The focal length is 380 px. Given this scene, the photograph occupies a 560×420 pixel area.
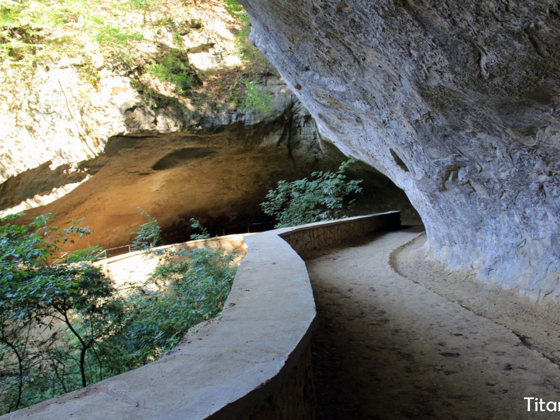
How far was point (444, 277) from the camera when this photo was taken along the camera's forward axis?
552 cm

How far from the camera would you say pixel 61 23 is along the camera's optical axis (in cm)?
1018

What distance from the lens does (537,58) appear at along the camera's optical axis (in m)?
2.74

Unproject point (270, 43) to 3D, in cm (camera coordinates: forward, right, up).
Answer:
(606, -15, 263)

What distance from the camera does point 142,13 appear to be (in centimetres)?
1154

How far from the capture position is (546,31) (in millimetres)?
2495

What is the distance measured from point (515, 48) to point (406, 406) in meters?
2.56

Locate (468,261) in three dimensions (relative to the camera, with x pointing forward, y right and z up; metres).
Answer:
(5.37, 2.67, -0.73)

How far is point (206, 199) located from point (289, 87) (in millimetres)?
8800

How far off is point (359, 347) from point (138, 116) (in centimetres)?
972

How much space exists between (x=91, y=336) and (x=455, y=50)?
16.0 ft

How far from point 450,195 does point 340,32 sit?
110 inches

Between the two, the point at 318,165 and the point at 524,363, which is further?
the point at 318,165

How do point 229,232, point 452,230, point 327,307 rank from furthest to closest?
1. point 229,232
2. point 452,230
3. point 327,307

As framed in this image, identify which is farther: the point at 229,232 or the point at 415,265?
the point at 229,232

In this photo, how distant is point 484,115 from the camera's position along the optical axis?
145 inches

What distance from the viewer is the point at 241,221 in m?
16.8

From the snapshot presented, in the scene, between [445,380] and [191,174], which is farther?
[191,174]

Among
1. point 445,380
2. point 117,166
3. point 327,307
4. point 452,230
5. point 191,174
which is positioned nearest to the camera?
point 445,380

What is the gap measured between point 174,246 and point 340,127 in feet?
14.2

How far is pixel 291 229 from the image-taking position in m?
7.30

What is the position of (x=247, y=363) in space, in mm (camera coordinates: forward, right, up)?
(1538, -130, -612)

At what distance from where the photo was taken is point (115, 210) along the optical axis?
1342 centimetres
